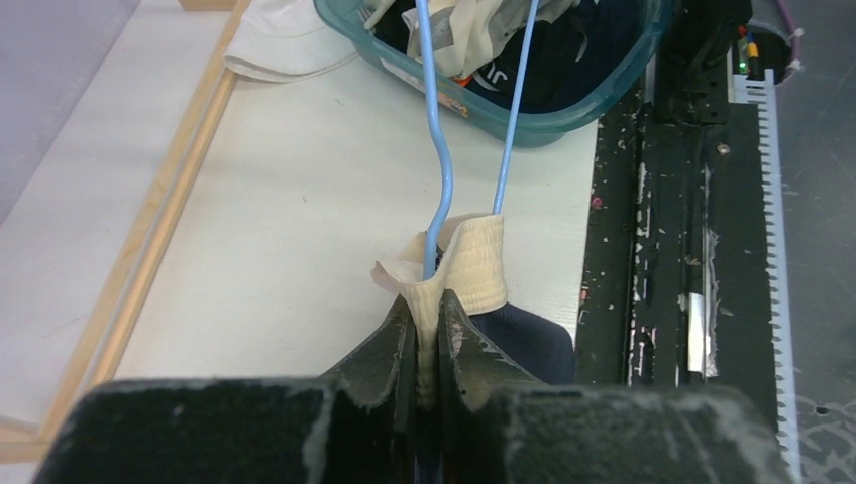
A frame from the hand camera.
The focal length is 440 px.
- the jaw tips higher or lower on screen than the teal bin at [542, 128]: lower
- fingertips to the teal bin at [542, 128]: 28.9 cm
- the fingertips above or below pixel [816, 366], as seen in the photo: above
